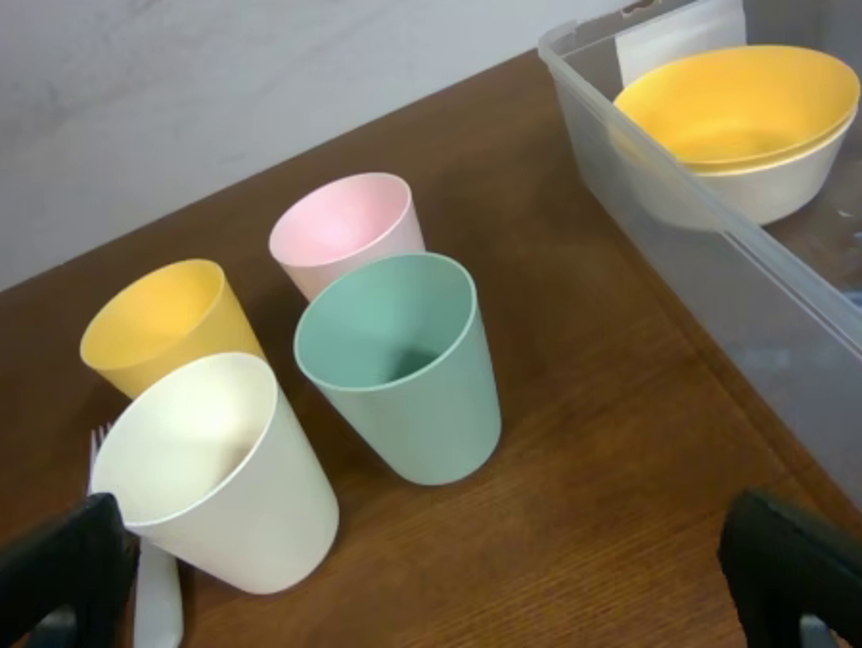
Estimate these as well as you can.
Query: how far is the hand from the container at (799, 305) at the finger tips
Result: 149mm.
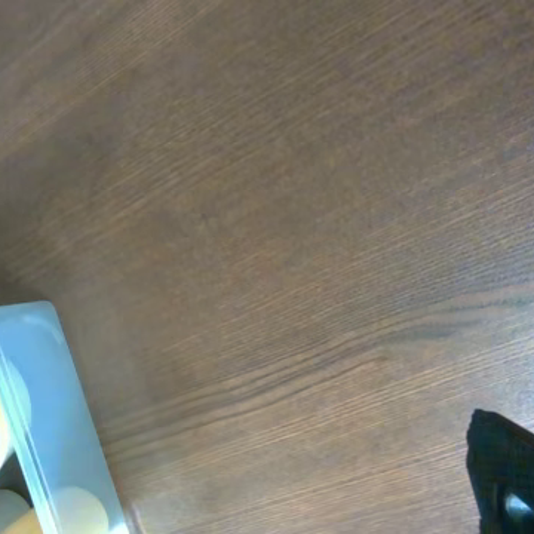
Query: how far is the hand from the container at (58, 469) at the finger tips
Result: 287mm.
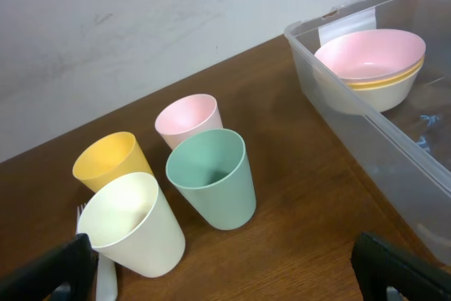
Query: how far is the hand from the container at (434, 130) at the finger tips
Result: 302mm.
